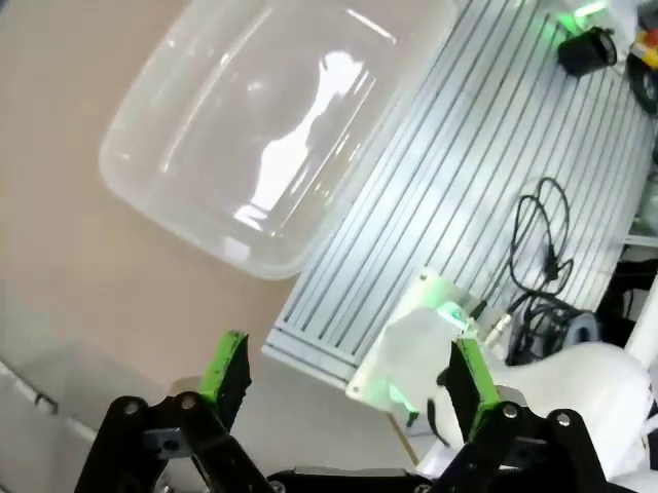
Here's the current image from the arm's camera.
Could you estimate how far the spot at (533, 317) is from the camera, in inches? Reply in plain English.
The spot at (533, 317) is at a depth of 23.1 in.
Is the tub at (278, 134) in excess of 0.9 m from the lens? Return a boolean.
False
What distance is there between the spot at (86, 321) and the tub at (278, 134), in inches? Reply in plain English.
distance from the spot at (86, 321) to the tub at (278, 134) is roughly 12.6 in
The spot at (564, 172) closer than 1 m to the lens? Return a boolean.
True
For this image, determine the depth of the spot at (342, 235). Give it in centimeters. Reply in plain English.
In this image, the depth of the spot at (342, 235) is roughly 55.7 cm.
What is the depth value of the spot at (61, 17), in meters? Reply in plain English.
The camera is separated from the spot at (61, 17) by 0.329 m.
